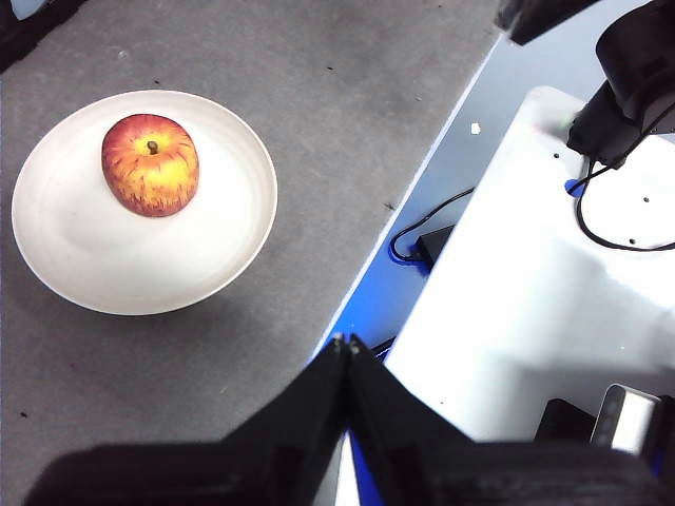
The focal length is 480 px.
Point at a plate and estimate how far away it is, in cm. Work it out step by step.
Pixel: (95, 254)
Opposite edges: (12, 202), (276, 202)
Span in the image = 276 - 12 = 264 px
Real span ≈ 19.9 cm
Distance from the camera = focal length * real span / span in the image = 480 * 19.9 / 264 = 36.2 cm
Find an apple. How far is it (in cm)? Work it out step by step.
Pixel: (151, 163)
Opposite edges: (150, 114), (150, 216)
Span in the image = 216 - 114 = 102 px
Real span ≈ 7.9 cm
Distance from the camera = focal length * real span / span in the image = 480 * 7.9 / 102 = 37.2 cm
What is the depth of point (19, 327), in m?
0.357
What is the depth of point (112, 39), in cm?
46.6
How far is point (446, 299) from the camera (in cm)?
39.6
